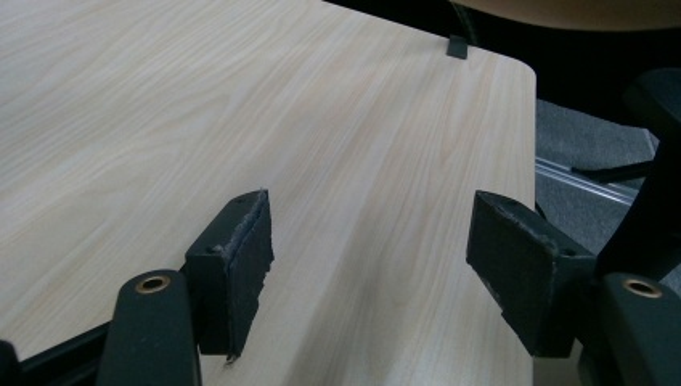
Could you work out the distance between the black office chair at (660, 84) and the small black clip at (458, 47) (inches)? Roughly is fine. around 7 inches
